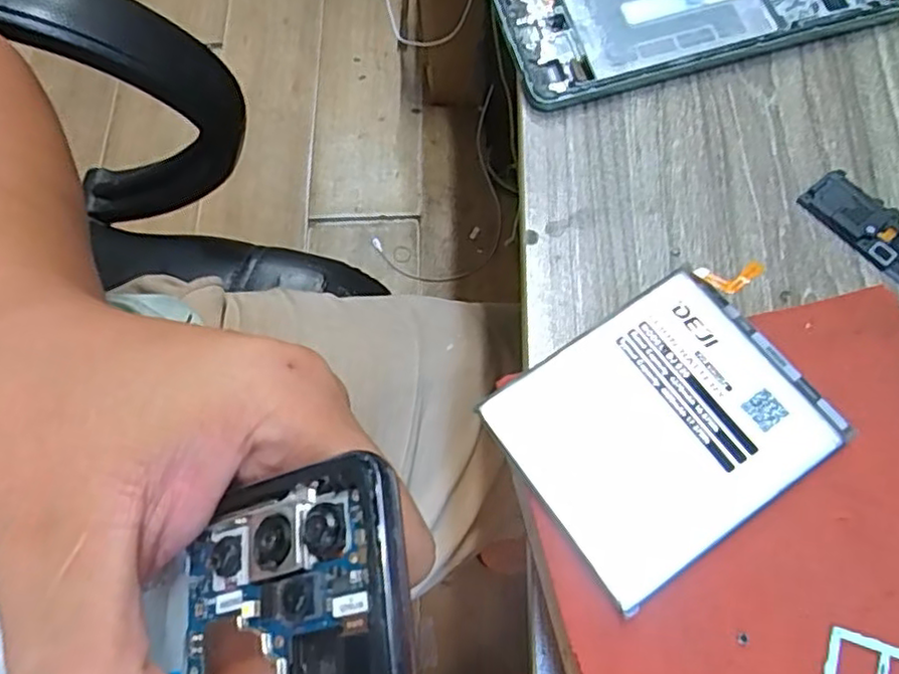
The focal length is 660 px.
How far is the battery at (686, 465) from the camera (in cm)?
17.0
